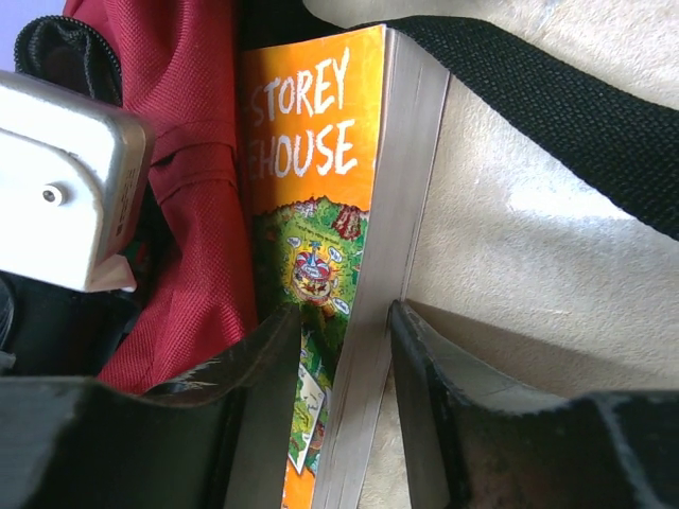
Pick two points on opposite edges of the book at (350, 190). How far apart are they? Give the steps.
Actual size ≈ 14.8 cm
Edges: (341, 34), (367, 462)
Size in the image = √((367 - 341)² + (462 - 34)²) = 429 px
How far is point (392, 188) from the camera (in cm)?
12.6
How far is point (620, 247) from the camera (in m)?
0.10
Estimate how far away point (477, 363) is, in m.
0.09
